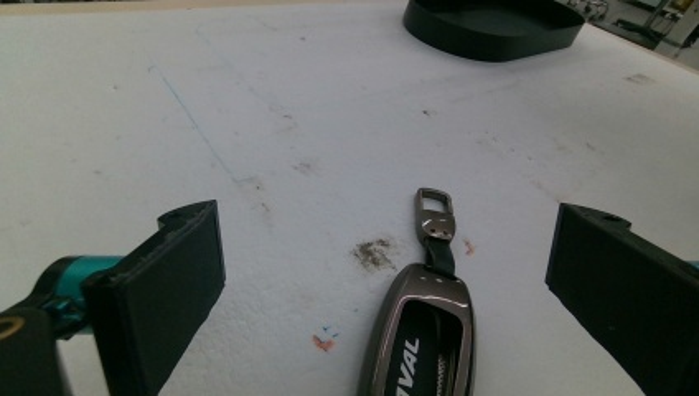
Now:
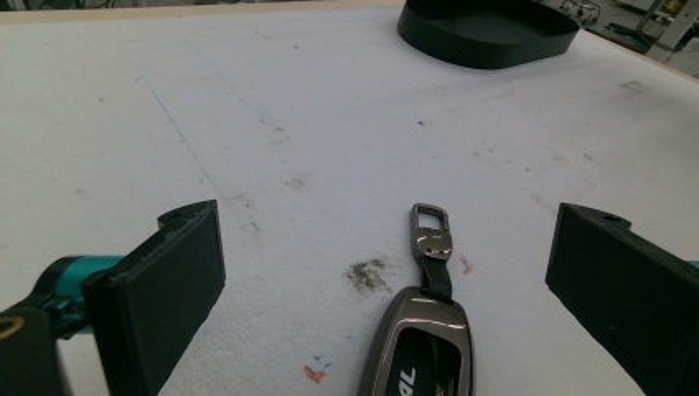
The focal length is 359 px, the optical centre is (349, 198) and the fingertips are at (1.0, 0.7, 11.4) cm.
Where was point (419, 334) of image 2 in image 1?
[422, 306]
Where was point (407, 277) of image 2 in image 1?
[411, 256]
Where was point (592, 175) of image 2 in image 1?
[594, 164]
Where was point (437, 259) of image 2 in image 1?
[441, 240]
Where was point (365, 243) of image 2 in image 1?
[371, 224]
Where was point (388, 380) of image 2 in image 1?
[393, 348]
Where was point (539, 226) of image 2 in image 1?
[541, 212]
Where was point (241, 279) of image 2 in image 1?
[252, 256]
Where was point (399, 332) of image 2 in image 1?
[404, 304]
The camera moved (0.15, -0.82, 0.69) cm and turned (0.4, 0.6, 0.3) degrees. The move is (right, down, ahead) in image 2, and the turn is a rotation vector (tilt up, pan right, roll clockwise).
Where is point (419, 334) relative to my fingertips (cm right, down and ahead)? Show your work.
Same point in image 1: (422, 306)
Lens distortion: small
Without the rotation = (422, 306) rotated by (-0.4, -0.6, -0.3) degrees = (419, 308)
Disparity in y = 308 - 334 = -26 px
Pixels from centre = 308 - 198 = 110 px
Depth = (focal length * move down - pixels from centre * move ahead) / disparity = (359 * (-0.82) - 110 * 0.69) / (-26) = (-294.38 - 75.9) / (-26) = -370.28 / (-26) = 14.2 cm
Right of the camera = (x - centre x) * depth / focal length = (419 - 349) * 14.2 / 359 = 2.8 cm
Down from the camera = (y - centre y) * depth / focal length = (334 - 198) * 14.2 / 359 = 5.4 cm
Offset = (right, down, depth) - fingertips = (2.8, 5.4, 14.2) - (1.0, 0.7, 11.4) = (1.8, 4.7, 2.8) cm
Would the fingertips close on that exact spot? no
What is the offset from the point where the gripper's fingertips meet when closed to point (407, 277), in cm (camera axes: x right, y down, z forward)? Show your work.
Same point in image 1: (411, 256)
Lens distortion: small
Without the rotation = (411, 256) rotated by (-0.4, -0.6, -0.3) degrees = (408, 258)
Disparity in y = 258 - 277 = -19 px
Pixels from centre = 258 - 198 = 60 px
Depth = (focal length * move down - pixels from centre * move ahead) / disparity = (359 * (-0.82) - 60 * 0.69) / (-19) = (-294.38 - 41.4) / (-19) = -335.78 / (-19) = 17.7 cm
Right of the camera = (x - centre x) * depth / focal length = (407 - 349) * 17.7 / 359 = 2.9 cm
Down from the camera = (y - centre y) * depth / focal length = (277 - 198) * 17.7 / 359 = 3.9 cm
Offset = (right, down, depth) - fingertips = (2.9, 3.9, 17.7) - (1.0, 0.7, 11.4) = (1.9, 3.2, 6.3) cm
Would the fingertips close on that exact spot? no
